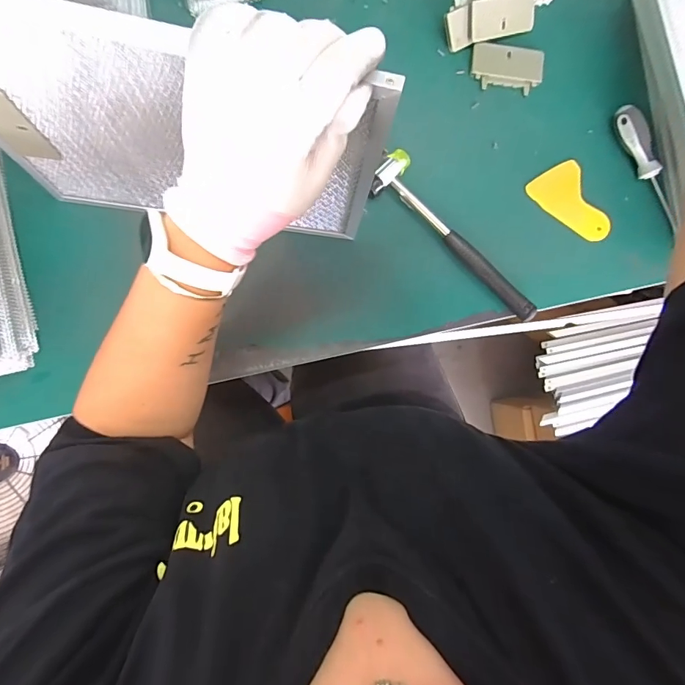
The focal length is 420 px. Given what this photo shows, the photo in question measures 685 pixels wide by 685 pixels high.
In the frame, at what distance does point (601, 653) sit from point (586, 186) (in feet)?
1.61

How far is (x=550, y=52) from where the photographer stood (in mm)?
505

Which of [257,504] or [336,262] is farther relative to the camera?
[336,262]

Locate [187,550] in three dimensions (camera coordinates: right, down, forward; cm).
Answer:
(-9.5, 12.5, 25.4)

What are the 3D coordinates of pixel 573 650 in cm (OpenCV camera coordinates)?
(9.3, 12.5, 18.0)

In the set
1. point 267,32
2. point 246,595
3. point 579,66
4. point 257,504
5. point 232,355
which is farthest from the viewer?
point 579,66

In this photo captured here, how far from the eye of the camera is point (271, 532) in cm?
25.0

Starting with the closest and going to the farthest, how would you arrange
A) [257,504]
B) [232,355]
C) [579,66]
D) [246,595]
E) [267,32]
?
1. [267,32]
2. [246,595]
3. [257,504]
4. [232,355]
5. [579,66]

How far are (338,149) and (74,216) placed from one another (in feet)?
1.29

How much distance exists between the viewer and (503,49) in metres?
0.50

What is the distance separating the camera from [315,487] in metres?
0.28

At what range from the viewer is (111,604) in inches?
8.69

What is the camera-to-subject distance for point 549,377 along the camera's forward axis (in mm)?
660

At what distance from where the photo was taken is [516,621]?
0.20 metres

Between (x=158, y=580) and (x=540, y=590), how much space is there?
0.644ft

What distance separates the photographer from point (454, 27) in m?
0.48

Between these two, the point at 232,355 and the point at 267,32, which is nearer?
the point at 267,32

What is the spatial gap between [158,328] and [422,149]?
395mm

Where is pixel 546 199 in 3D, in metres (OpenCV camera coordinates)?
(0.240, -0.170, 0.498)

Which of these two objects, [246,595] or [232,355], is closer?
[246,595]

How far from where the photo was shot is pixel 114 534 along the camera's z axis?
249mm

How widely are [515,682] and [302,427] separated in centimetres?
19.4

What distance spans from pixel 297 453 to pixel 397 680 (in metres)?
0.14
